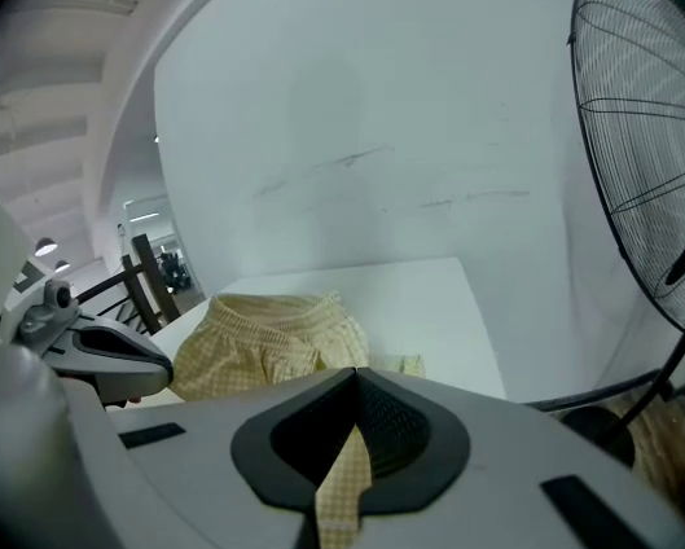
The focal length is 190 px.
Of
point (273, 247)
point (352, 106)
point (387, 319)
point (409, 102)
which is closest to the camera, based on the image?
point (387, 319)

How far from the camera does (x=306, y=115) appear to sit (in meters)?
0.433

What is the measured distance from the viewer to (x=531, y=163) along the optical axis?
0.280 metres

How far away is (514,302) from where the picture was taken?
1.334ft

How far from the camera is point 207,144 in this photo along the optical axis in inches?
23.38

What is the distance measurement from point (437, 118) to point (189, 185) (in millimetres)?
969

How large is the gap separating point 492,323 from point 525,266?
0.183m

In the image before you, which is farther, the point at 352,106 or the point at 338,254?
the point at 338,254

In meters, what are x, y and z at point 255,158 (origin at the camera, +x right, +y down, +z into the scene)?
(-0.277, -0.360, 0.540)

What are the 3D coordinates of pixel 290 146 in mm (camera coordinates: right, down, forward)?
(-150, -354, 485)

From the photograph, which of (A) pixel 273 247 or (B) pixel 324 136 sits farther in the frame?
(A) pixel 273 247

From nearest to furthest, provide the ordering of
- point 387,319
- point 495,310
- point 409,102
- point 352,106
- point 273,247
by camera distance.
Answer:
1. point 387,319
2. point 409,102
3. point 352,106
4. point 495,310
5. point 273,247

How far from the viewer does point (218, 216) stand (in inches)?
27.78

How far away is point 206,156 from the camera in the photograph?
618 mm

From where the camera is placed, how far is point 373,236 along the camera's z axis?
1.633 feet

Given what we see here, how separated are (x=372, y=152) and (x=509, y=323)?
23.13 inches

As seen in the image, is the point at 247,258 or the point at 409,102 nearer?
the point at 409,102

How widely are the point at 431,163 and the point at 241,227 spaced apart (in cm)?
64.4

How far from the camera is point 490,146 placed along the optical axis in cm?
30.9

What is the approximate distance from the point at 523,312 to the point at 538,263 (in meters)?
0.146

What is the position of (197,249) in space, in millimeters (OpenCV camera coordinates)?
(-717, -121, 856)

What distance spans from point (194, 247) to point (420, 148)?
1.047m

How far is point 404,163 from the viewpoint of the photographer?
0.399 metres
